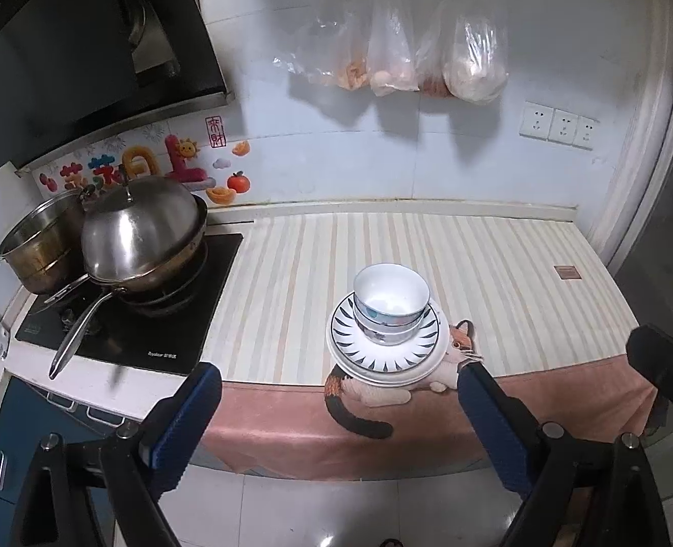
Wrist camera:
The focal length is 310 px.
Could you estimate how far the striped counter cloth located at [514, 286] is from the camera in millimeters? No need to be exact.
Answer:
Approx. 596mm
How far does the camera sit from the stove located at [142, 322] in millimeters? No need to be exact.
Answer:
Approx. 561mm
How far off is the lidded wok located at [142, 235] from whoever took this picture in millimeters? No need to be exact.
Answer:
Approx. 471mm
